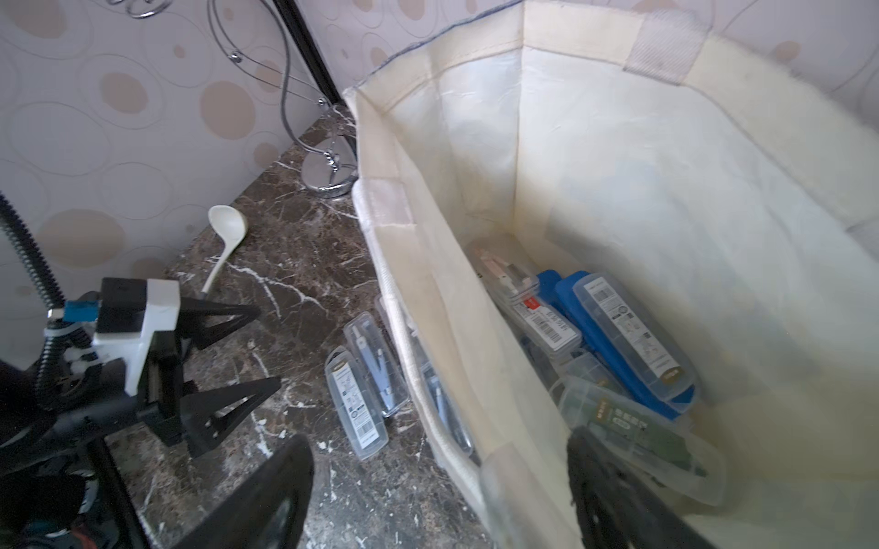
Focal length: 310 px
Camera view: the barcode label located at (343, 376) left or right of the gripper? left
Is the barcode label located at (343, 376) beyond where the jaws end up after a 50cm advance along their pointing direction? Answer yes or no. No.
